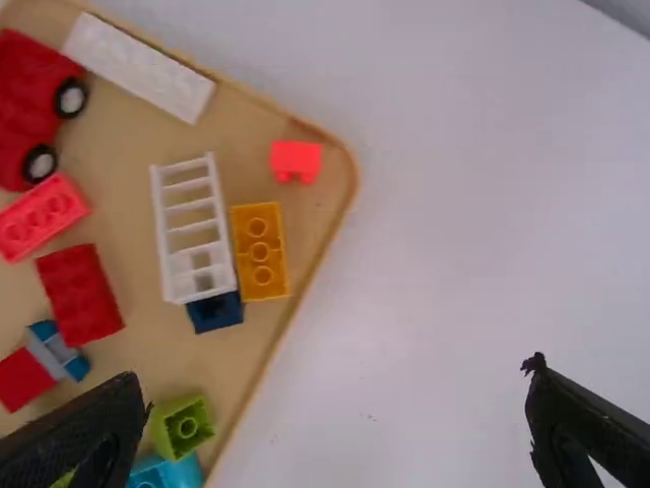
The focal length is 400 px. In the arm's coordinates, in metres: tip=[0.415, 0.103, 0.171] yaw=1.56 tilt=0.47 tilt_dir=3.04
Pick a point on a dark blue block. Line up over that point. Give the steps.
Dark blue block: at (214, 314)
Where the gripper would land: (322, 297)
Error right in the picture ≈ -0.070 m
Error up in the picture ≈ -0.007 m
Picture right, in the arm's axes = (cos(yaw), sin(yaw)) = (cos(1.56), sin(1.56)) = (0.011, 1.000)
Picture up, in the arm's axes = (-sin(yaw), cos(yaw)) = (-1.000, 0.011)
Move = error right × picture right + error up × picture up = -0.070 × (0.011, 1.000) + (-0.007) × (-1.000, 0.011) = (0.006, -0.070) m
Target = tip + move = (0.415, 0.103) + (0.006, -0.070) = (0.421, 0.033) m
Distance to move = √(0.006² + (-0.070)²) = 0.070 m
Lined up to begin with (within 0.02 m)? 0.070 ≥ 0.02, so no
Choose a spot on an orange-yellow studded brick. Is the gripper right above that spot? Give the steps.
Orange-yellow studded brick: at (262, 251)
Where the gripper would land: (322, 297)
Error right in the picture ≈ -0.040 m
Error up in the picture ≈ 0.035 m
Picture right, in the arm's axes = (cos(yaw), sin(yaw)) = (cos(1.56), sin(1.56)) = (0.011, 1.000)
Picture up, in the arm's axes = (-sin(yaw), cos(yaw)) = (-1.000, 0.011)
Move = error right × picture right + error up × picture up = -0.040 × (0.011, 1.000) + 0.035 × (-1.000, 0.011) = (-0.035, -0.040) m
Target = tip + move = (0.415, 0.103) + (-0.035, -0.040) = (0.380, 0.063) m
Distance to move = √((-0.035)² + (-0.040)²) = 0.053 m
Lined up (within 0.02 m)? 0.053 ≥ 0.02, so no
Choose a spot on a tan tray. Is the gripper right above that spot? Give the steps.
Tan tray: at (132, 238)
Where the gripper would land: (322, 297)
Error right in the picture ≈ -0.135 m
Error up in the picture ≈ 0.044 m
Picture right, in the arm's axes = (cos(yaw), sin(yaw)) = (cos(1.56), sin(1.56)) = (0.011, 1.000)
Picture up, in the arm's axes = (-sin(yaw), cos(yaw)) = (-1.000, 0.011)
Move = error right × picture right + error up × picture up = -0.135 × (0.011, 1.000) + 0.044 × (-1.000, 0.011) = (-0.045, -0.135) m
Target = tip + move = (0.415, 0.103) + (-0.045, -0.135) = (0.370, -0.032) m
Distance to move = √((-0.045)² + (-0.135)²) = 0.142 m
Lined up (within 0.02 m)? 0.142 ≥ 0.02, so no
